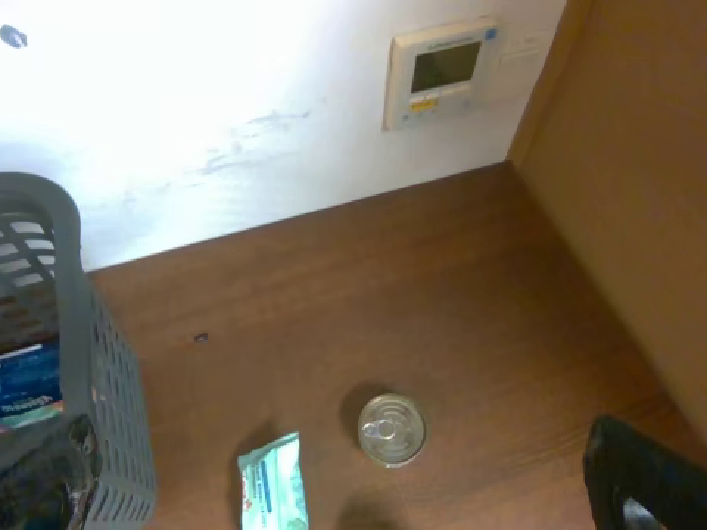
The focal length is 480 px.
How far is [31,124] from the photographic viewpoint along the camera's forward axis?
0.441 m

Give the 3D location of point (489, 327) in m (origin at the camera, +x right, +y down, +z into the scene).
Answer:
(0.177, 0.082, 0.626)

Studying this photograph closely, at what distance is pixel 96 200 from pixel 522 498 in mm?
587

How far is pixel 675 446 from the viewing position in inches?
21.87

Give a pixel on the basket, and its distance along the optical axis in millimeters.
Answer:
[25,265], 434 millimeters

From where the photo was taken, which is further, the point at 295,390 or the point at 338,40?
the point at 295,390

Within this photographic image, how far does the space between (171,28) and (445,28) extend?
0.279m

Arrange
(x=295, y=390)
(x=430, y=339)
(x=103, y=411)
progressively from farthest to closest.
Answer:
1. (x=430, y=339)
2. (x=295, y=390)
3. (x=103, y=411)

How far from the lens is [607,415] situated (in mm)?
572

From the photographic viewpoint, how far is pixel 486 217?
0.720 m

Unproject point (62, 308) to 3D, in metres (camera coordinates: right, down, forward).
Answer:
(-0.196, 0.029, 0.317)

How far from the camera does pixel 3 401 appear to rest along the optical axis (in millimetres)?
457

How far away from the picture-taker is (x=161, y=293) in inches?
25.04

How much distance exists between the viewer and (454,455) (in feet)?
1.781

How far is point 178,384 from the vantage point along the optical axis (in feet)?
1.879

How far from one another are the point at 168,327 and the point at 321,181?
0.281 m

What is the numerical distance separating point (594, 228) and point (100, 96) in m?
0.604

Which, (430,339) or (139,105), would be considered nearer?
(139,105)

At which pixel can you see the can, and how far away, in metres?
(391, 429), 0.524 metres
